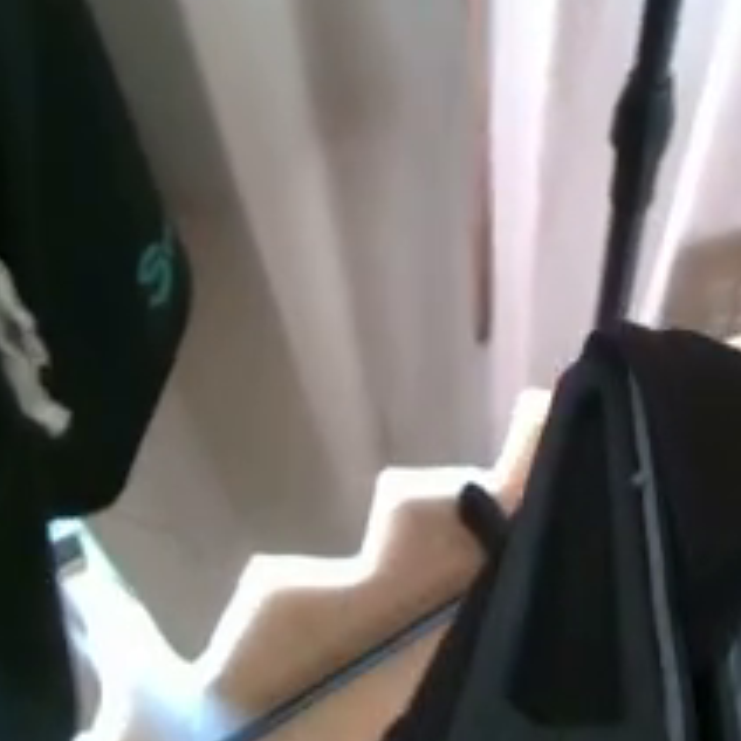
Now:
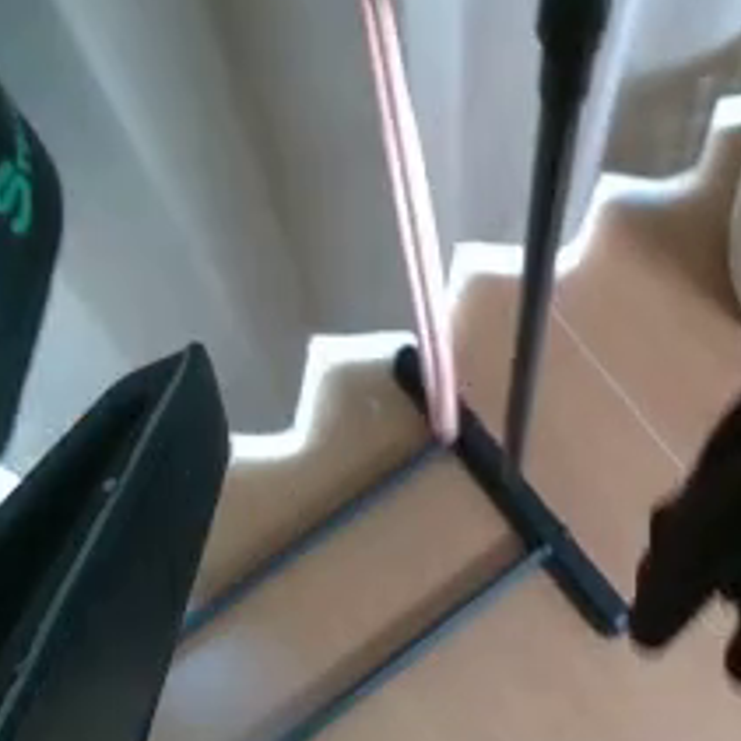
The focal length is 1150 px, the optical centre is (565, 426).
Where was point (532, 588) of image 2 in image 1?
hidden
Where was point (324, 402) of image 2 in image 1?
[391, 535]
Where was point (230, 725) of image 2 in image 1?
out of view
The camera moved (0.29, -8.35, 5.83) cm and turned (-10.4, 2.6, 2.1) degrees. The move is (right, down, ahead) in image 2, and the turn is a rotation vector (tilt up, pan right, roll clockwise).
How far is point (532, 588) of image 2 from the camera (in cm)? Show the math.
In image 1: hidden, so can't triangulate
Depth by eye ≈ 122.3 cm
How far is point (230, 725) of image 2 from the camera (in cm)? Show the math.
In image 1: out of view, so can't triangulate
Depth by eye ≈ 115.0 cm
